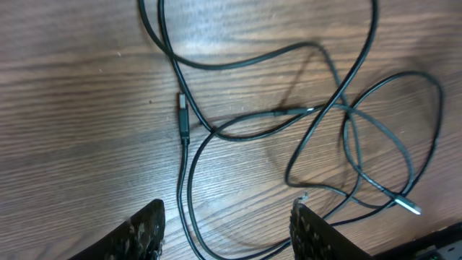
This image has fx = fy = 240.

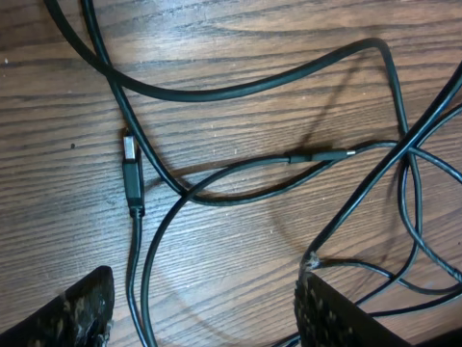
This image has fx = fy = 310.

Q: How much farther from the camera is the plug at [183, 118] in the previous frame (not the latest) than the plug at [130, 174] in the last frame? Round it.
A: 5 centimetres.
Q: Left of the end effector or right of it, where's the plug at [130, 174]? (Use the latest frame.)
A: Left.
